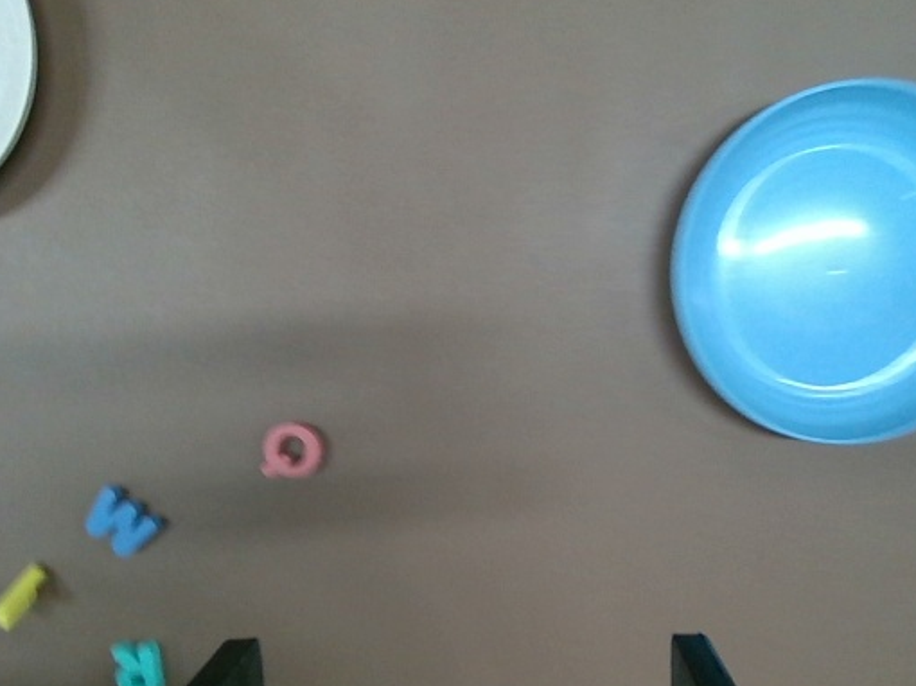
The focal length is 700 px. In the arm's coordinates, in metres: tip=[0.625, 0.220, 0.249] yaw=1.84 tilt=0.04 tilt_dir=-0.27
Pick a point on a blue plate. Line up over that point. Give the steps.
Blue plate: pixel (855, 272)
Where the gripper would land: (499, 430)
Offset right in the picture ~ 0.206 m
Offset up in the picture ~ 0.092 m
Picture right, in the arm's axes = (cos(yaw), sin(yaw)) = (cos(1.84), sin(1.84)) = (-0.266, 0.964)
Picture up, in the arm's axes = (-sin(yaw), cos(yaw)) = (-0.964, -0.266)
Move = offset right * picture right + offset up * picture up = 0.206 * (-0.266, 0.964) + 0.092 * (-0.964, -0.266) = (-0.143, 0.174) m
Goal = tip + move = (0.625, 0.220) + (-0.143, 0.174) = (0.482, 0.394) m
Distance to move = sqrt((-0.143)**2 + 0.174**2) = 0.225 m
Lined up already (within 0.02 m)? 0.225 >= 0.02, so no
